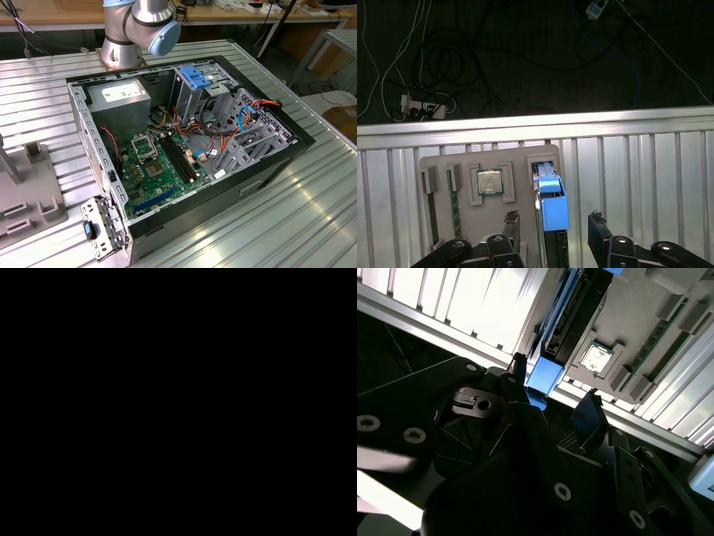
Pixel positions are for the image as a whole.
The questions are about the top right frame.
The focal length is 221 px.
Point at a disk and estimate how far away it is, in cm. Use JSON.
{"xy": [552, 207], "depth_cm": 17.4}
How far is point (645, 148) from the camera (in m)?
0.333
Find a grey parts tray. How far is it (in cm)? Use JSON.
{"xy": [525, 153], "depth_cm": 32.4}
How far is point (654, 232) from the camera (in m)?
0.336
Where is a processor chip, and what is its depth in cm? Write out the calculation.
Location: (489, 182)
Endpoints: (477, 183), (503, 181)
Span in the image = √((503 − 477)² + (183 − 181)²) = 26 px
True span ≈ 3.6 cm
Distance from the camera = focal length × true span ÷ span in the image = 221 × 3.6 ÷ 26 = 30.6 cm
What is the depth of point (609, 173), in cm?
33.3
